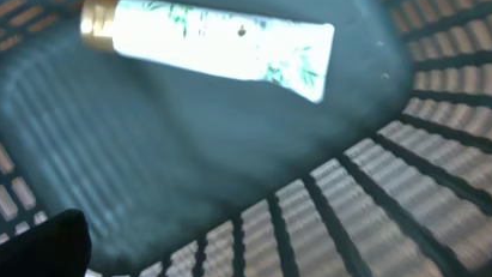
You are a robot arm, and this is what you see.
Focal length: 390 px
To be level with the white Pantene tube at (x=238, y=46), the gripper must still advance 24.7 centimeters.
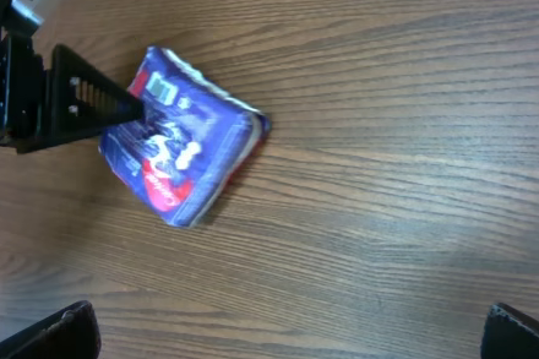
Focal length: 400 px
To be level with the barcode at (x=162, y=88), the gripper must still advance 28.7 centimeters.
